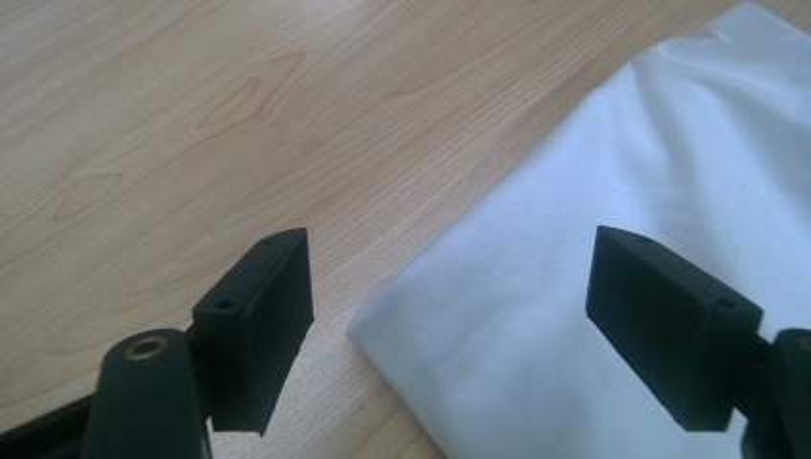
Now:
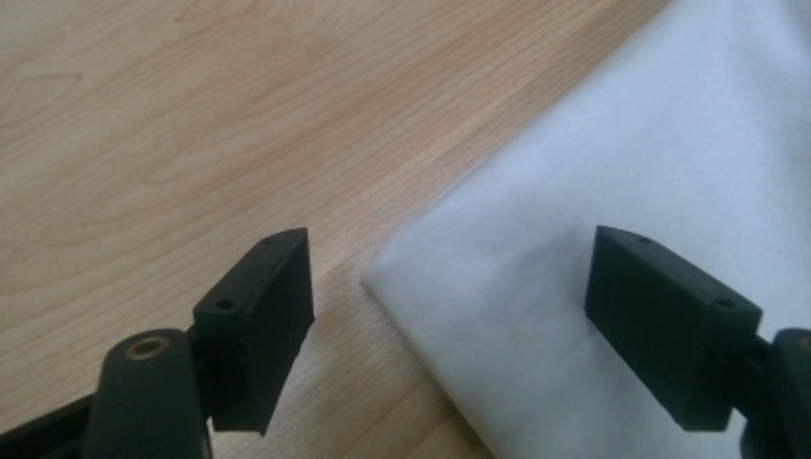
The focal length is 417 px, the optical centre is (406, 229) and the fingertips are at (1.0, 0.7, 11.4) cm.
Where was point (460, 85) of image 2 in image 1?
[422, 170]
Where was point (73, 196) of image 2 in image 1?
[118, 272]
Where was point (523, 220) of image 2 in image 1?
[464, 281]
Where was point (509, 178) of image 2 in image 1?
[451, 250]
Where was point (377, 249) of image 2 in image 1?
[359, 306]
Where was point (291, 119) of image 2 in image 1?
[290, 203]
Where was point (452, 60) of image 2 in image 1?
[415, 151]
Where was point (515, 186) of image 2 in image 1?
[455, 256]
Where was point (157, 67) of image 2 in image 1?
[183, 165]
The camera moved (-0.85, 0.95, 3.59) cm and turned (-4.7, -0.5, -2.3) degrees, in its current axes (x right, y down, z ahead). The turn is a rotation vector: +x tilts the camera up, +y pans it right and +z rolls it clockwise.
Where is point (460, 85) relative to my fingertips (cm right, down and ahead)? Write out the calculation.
In image 1: (422, 170)
Lens distortion: small
Without the rotation = (422, 170) rotated by (4.7, 0.5, 2.3) degrees = (429, 135)
Shift in y = 135 - 85 = 50 px
Pixels from centre = 135 - 229 = -94 px
Depth = (focal length * move down - pixels from centre * move ahead) / shift = (417 * 0.95 - (-94) * 3.59) / 50 = (396.15 - (-337.46)) / 50 = 733.61 / 50 = 14.7 cm
Right of the camera = (x - centre x) * depth / focal length = (460 - 406) * 14.7 / 417 = 1.9 cm
Down from the camera = (y - centre y) * depth / focal length = (85 - 229) * 14.7 / 417 = -5.1 cm
From the fingertips = (right, down, depth) - fingertips = (1.9, -5.1, 14.7) - (1.0, 0.7, 11.4) = (0.9, -5.8, 3.3) cm
Between the fingers? no
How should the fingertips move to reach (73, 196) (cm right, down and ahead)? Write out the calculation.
In image 1: (118, 272)
Lens distortion: small
Without the rotation = (118, 272) rotated by (4.7, 0.5, 2.3) degrees = (124, 226)
Shift in x = 124 - 73 = 51 px
Pixels from centre = 124 - 406 = -282 px
Depth = (focal length * move right - pixels from centre * move ahead) / shift = (417 * (-0.85) - (-282) * 3.59) / 51 = (-354.45 - (-1012.38)) / 51 = 657.93 / 51 = 12.9 cm
Right of the camera = (x - centre x) * depth / focal length = (73 - 406) * 12.9 / 417 = -10.3 cm
Down from the camera = (y - centre y) * depth / focal length = (196 - 229) * 12.9 / 417 = -1.0 cm
From the fingertips = (right, down, depth) - fingertips = (-10.3, -1.0, 12.9) - (1.0, 0.7, 11.4) = (-11.3, -1.7, 1.5) cm
Between the fingers? no
